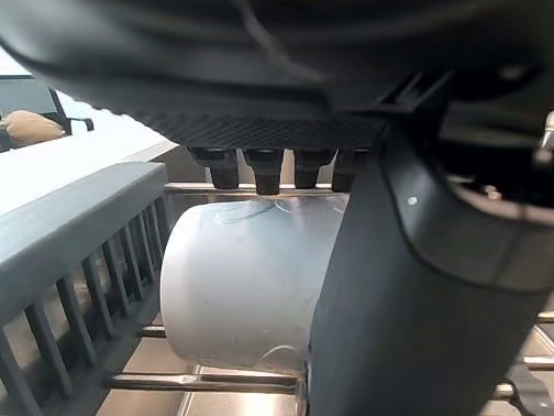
Query: Which sits closer to the camera, the point at (347, 350) or the point at (76, 396), in this frame?
A: the point at (347, 350)
B: the point at (76, 396)
Result: A
Query: I want to know how far the point at (35, 387) is from the camera.
A: 8.6 in
B: 1.8 in
C: 4.0 in
D: 18.7 in
Result: C
Query: Depth to the point at (221, 328), please.
A: 4.0 in
B: 2.6 in
Result: A
Query: Estimate depth: the point at (416, 91).
A: 2.0 in
B: 1.2 in
Result: A
Query: How far from the camera would you say the point at (150, 15) is?
A: 0.4 in
B: 1.7 in
C: 0.8 in
Result: B
Query: Give the 3D distance separating the point at (35, 387) and the point at (150, 15).
A: 4.5 in
B: 15.9 in
C: 2.4 in
D: 8.4 in
Result: A
Query: Find the distance between the point at (221, 328) and the point at (2, 44).
A: 1.5 in
B: 3.2 in
C: 7.0 in
Result: B
Query: How far is the point at (416, 91) located from the point at (347, 350)?
A: 1.8 in
B: 1.2 in
C: 0.5 in
D: 0.8 in
Result: A
